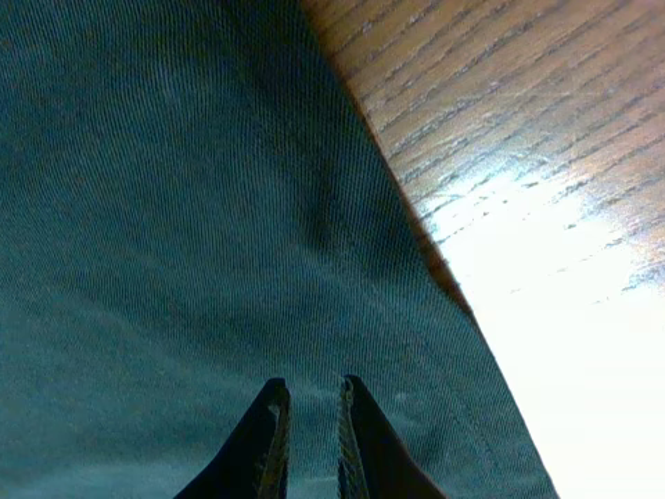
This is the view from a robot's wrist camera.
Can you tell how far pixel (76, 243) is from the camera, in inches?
Around 5.1in.
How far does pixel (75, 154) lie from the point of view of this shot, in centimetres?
Around 11.3cm.
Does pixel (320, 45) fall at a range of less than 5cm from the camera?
No.
